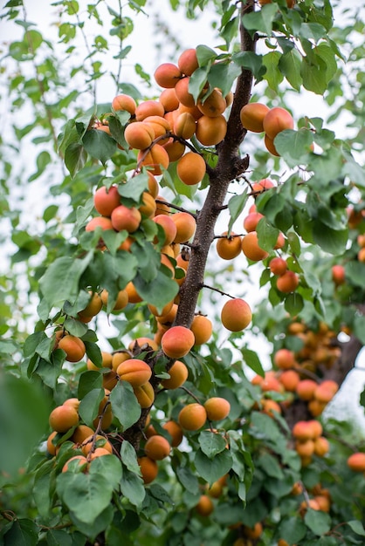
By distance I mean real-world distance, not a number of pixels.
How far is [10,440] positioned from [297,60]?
76 centimetres

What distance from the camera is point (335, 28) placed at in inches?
73.1

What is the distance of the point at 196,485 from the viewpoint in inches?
43.9

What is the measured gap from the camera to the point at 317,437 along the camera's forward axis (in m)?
1.76

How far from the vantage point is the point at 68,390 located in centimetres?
113

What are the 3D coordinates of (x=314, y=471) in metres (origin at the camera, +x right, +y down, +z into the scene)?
(0.41, 0.62, 1.67)

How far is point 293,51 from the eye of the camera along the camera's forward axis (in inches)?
35.7

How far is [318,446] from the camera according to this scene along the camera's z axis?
5.72 feet

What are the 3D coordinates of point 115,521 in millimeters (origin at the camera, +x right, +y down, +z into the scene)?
(-129, 481, 1036)

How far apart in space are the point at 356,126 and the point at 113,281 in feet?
4.92

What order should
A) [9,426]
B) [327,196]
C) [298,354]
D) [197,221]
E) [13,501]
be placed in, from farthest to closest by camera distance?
[298,354]
[13,501]
[197,221]
[327,196]
[9,426]

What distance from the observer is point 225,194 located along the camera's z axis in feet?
3.22

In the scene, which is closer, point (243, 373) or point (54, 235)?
point (243, 373)

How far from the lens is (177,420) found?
1.21m

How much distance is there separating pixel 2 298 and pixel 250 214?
4.24 ft

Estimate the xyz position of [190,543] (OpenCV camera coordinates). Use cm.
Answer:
(2, 70, 138)

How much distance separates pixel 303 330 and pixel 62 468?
1.46m

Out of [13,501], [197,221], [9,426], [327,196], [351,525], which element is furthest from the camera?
[13,501]

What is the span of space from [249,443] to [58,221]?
3.37ft

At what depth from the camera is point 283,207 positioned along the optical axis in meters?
0.75

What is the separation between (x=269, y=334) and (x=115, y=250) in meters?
1.54

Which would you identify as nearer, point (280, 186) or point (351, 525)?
point (280, 186)
